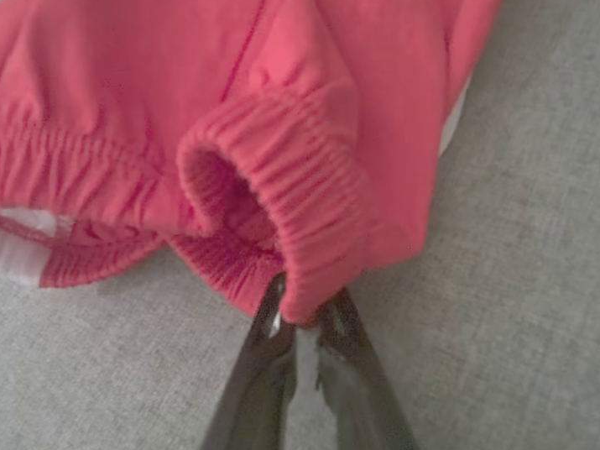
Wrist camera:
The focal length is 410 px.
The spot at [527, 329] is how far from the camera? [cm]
Around 8.8 centimetres.
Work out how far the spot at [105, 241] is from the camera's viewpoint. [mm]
Around 129 millimetres.
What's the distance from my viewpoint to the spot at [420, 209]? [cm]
Around 9.3 centimetres.
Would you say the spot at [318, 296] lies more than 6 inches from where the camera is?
No.
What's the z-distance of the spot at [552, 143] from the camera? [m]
Around 0.105 metres.
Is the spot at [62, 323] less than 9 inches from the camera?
Yes.
